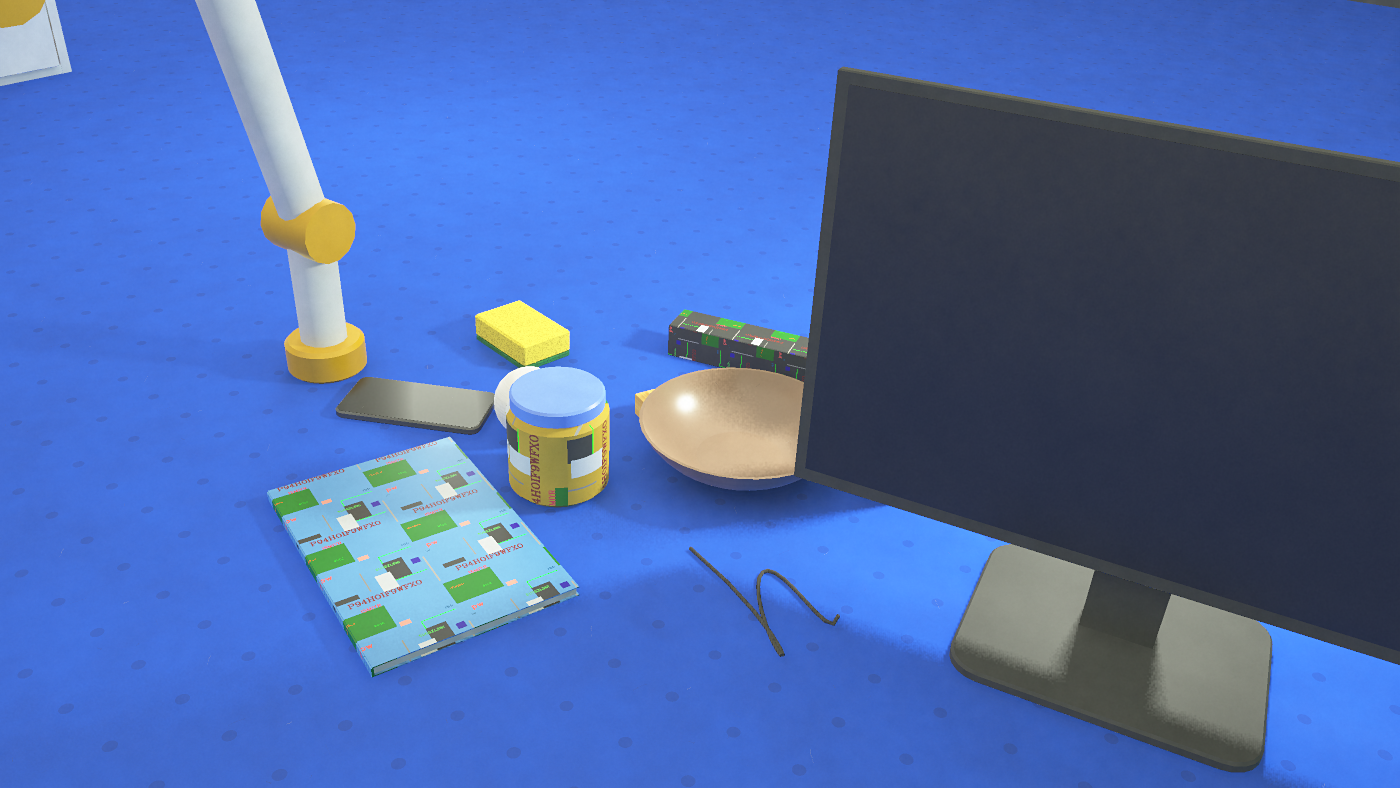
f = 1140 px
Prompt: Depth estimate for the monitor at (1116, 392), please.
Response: approximately 0.772 m

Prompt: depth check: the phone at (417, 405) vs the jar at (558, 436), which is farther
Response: the phone

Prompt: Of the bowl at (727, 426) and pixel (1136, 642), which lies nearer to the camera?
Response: pixel (1136, 642)

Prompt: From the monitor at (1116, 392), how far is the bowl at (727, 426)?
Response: approximately 0.424 m

